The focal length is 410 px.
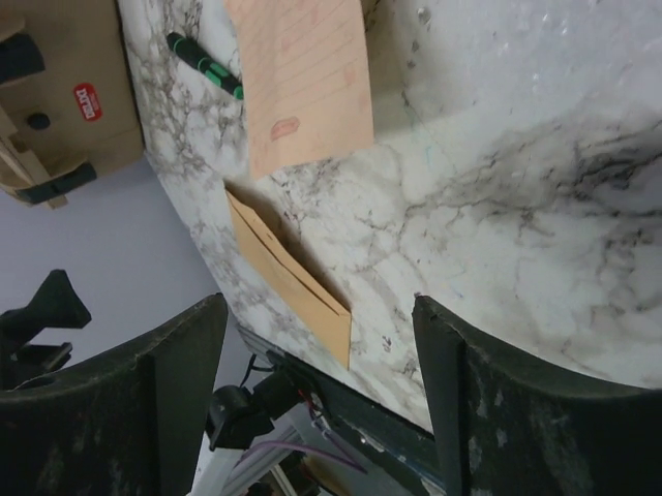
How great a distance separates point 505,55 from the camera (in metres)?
0.135

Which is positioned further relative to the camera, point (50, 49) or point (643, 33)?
point (50, 49)

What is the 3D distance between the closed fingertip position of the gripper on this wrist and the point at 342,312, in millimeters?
210

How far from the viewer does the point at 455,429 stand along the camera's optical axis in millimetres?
95

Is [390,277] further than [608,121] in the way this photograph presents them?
Yes

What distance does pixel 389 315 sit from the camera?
29.5 centimetres

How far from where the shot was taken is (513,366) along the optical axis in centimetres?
8.0

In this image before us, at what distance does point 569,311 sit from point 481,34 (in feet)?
0.370

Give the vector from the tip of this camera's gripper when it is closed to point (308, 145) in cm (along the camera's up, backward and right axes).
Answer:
(7.0, -4.4, -0.6)

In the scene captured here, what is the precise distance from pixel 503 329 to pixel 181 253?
764 mm

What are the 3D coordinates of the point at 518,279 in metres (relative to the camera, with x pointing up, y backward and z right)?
(-0.013, -0.179, 0.082)

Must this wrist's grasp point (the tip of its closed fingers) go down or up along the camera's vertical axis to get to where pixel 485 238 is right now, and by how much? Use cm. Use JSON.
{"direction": "up", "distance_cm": 2.5}

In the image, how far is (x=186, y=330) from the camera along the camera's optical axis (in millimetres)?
109

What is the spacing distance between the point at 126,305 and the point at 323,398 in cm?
47.0

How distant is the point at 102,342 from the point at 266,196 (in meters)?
0.607

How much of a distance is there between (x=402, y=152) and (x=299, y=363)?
1.504 feet

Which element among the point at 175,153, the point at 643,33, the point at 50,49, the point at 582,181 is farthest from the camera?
the point at 175,153

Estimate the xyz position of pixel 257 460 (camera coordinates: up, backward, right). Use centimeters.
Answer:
(-46.1, -88.5, -17.0)

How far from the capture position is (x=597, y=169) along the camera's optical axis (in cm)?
12.9

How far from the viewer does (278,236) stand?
0.398 meters

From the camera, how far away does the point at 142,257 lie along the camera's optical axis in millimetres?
815

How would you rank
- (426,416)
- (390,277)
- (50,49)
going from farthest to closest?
(50,49) → (426,416) → (390,277)

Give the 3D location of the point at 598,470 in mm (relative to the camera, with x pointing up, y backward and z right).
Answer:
(-27, -49, 32)

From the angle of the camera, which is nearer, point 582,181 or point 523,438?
point 523,438

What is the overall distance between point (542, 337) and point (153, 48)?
0.453 meters

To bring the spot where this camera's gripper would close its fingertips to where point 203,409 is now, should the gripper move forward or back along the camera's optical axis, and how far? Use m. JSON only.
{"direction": "back", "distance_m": 0.026}

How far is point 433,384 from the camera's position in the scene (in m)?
0.117
